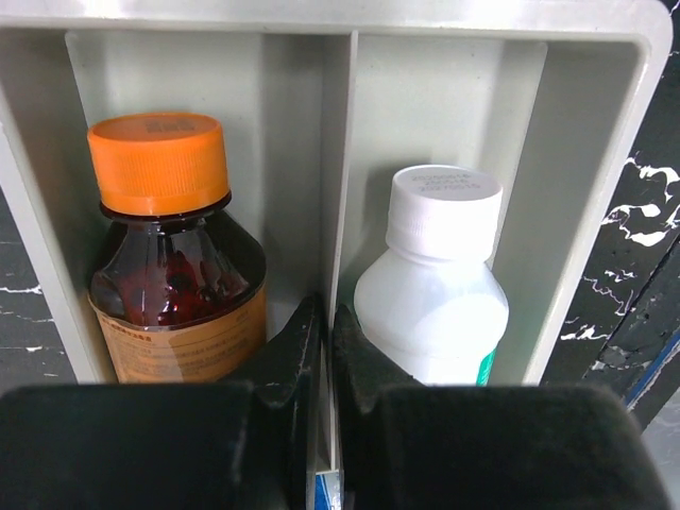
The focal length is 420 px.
How much distance lies between the spot at pixel [463, 112] and the spot at pixel [427, 61], point to point? [mm] Just the number.

20

From where the camera stands, is the spot at pixel [427, 61] or the spot at pixel [580, 289] closer?

spot at pixel [427, 61]

I need to know which of the spot at pixel [583, 258] and the spot at pixel [272, 315] is farther from the camera.

spot at pixel [272, 315]

So how far is the spot at pixel [580, 289] from the spot at pixel [272, 315]? [mm] Just the number.

169

Which object has the greater depth, the spot at pixel [302, 350] or the spot at pixel [463, 112]?

spot at pixel [463, 112]

how far apart the spot at pixel [325, 108] and the spot at pixel [583, 258]
[mm] Just the number.

86

From the viewpoint of this shot, is the spot at pixel [325, 108] under 300 millimetres away? Yes or no?

yes

